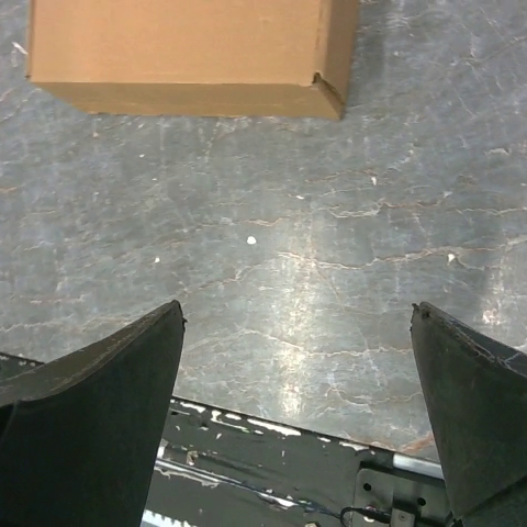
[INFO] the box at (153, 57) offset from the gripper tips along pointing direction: 22.9 centimetres
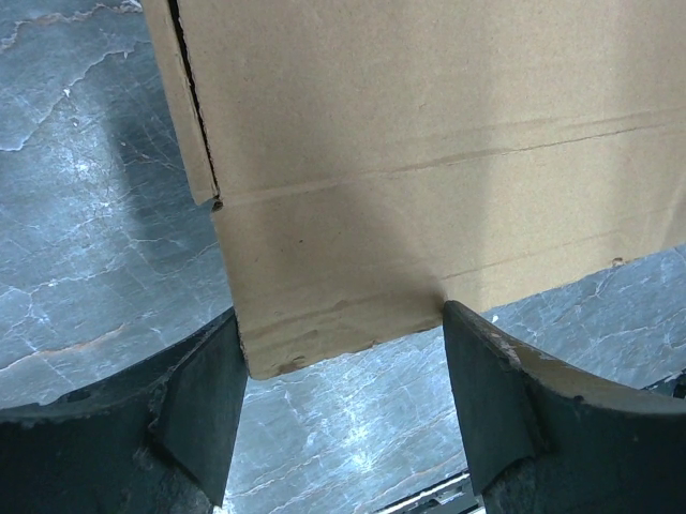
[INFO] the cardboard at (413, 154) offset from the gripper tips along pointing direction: 1.7 centimetres
